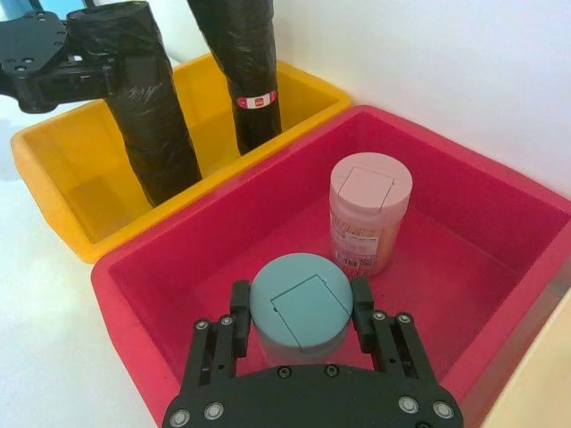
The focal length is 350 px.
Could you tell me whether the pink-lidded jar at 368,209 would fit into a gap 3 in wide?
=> Yes
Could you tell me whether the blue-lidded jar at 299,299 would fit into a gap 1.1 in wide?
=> No
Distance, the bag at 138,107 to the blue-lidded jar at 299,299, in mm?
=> 170 mm
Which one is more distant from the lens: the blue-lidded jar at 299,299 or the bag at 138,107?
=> The bag
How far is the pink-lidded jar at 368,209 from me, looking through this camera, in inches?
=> 7.9 in
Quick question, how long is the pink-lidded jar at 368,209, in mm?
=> 88 mm
